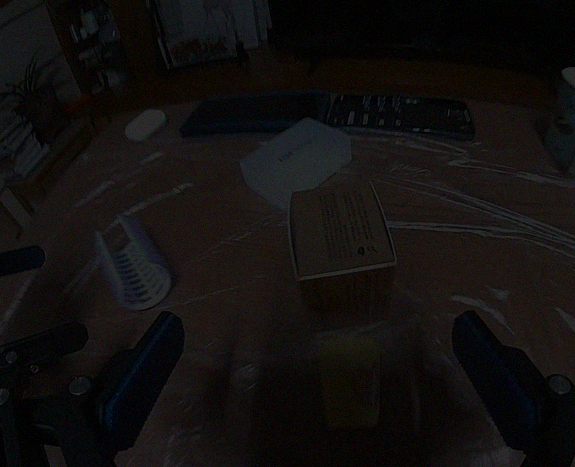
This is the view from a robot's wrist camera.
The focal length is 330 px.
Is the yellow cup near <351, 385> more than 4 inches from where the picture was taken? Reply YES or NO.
YES.
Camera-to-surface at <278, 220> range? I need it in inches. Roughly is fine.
10 inches.
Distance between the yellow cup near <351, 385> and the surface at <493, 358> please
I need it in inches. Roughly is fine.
3 inches.
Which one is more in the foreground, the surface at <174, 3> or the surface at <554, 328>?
The surface at <554, 328>.
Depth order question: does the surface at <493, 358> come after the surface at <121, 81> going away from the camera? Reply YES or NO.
NO.
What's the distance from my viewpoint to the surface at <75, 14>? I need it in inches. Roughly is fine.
51 inches.
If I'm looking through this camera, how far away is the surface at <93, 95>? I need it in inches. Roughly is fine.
64 inches.
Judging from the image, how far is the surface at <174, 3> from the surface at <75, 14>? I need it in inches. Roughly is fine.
26 inches.
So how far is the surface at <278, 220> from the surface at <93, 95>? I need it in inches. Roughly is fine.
78 inches.
